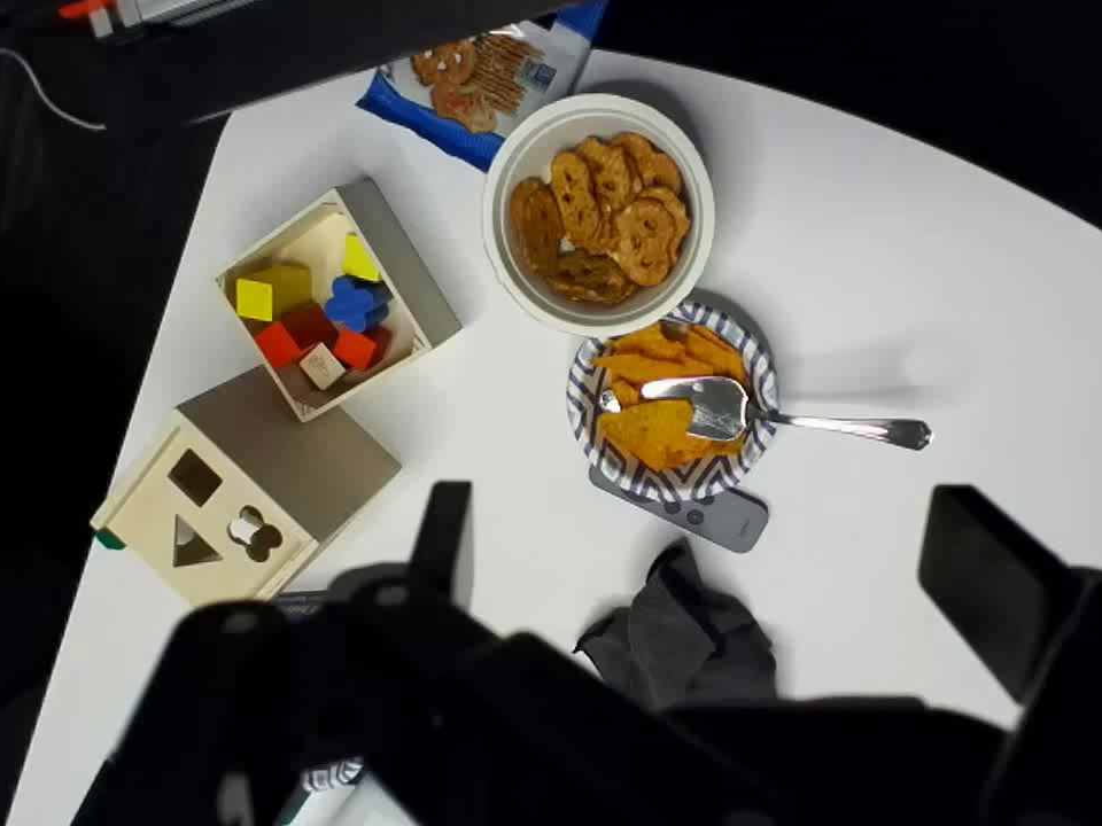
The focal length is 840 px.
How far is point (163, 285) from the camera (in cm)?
165.3
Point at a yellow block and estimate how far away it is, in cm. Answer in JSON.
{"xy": [271, 290], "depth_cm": 63.0}
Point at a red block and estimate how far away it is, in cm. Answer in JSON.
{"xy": [277, 342], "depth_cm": 63.6}
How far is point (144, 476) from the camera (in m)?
0.615
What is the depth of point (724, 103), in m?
0.552
